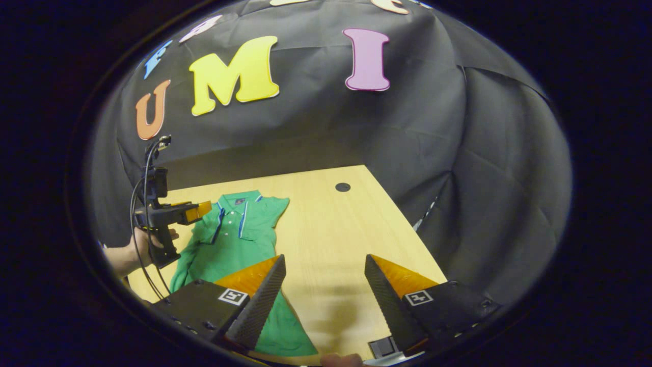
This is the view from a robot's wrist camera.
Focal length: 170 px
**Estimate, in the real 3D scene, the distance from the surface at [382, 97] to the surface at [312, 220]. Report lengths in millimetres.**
507

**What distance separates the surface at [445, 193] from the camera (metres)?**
0.62

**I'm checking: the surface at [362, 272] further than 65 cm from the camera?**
No.

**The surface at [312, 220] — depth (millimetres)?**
445

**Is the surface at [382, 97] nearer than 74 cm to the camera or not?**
Yes.

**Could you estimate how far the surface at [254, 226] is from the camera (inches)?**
16

